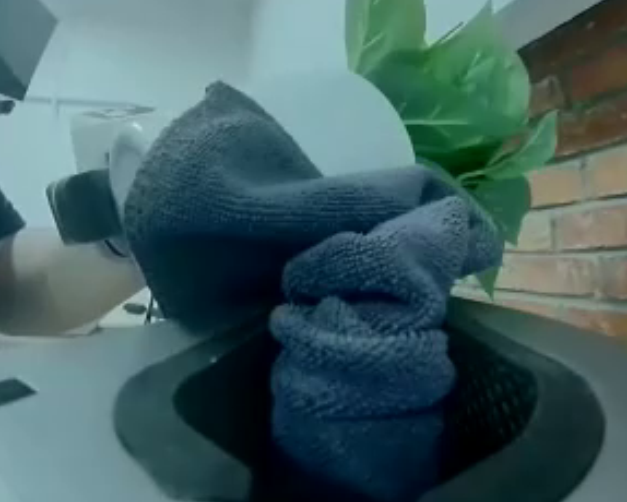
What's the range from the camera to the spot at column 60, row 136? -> 207.9 centimeters
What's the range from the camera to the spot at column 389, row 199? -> 8.9 centimeters
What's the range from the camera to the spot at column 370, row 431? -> 8.5 centimeters
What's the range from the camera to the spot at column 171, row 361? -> 7.7 centimeters
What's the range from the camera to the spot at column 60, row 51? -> 196.2 centimeters
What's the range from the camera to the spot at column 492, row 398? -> 7.8 centimeters
